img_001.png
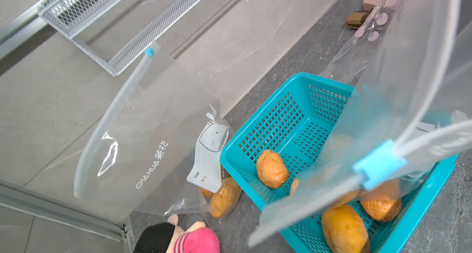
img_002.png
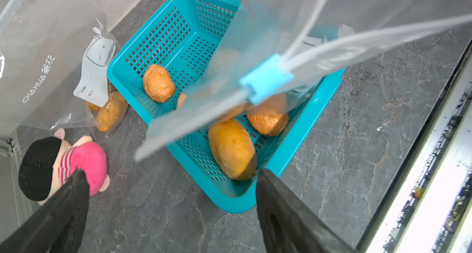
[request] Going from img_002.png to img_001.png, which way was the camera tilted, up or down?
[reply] up
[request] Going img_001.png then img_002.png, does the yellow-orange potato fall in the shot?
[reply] no
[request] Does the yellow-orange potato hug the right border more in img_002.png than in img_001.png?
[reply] no
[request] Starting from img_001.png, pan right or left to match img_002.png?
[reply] right
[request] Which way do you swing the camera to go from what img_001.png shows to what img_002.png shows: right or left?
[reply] right
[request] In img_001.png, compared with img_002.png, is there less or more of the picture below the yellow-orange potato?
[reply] less
